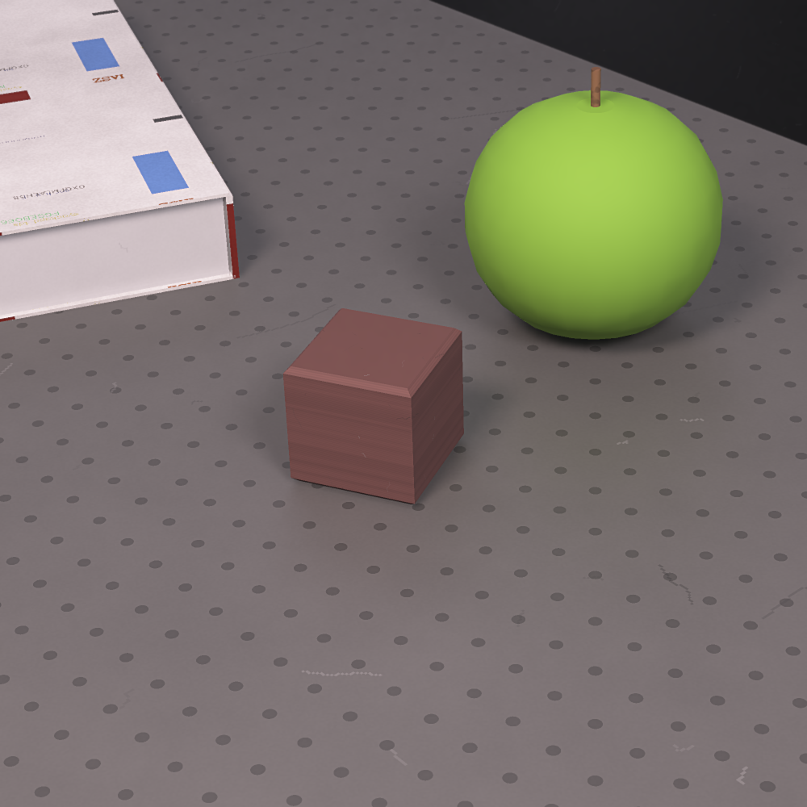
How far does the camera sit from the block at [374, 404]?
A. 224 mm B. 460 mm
B
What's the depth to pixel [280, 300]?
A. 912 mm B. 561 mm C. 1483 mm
B
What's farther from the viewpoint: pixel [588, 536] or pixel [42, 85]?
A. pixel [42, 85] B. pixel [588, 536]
A
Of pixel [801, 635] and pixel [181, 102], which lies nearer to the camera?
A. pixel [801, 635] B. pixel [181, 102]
A
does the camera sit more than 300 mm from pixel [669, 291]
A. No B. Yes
B
